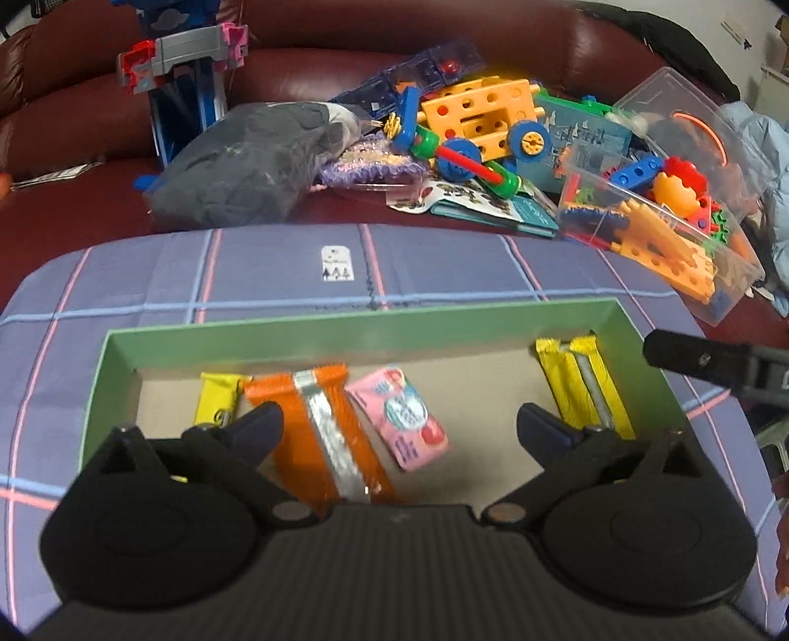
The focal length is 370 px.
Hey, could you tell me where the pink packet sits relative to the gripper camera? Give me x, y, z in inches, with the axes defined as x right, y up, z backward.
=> (-0.4, -2.0, -9.2)
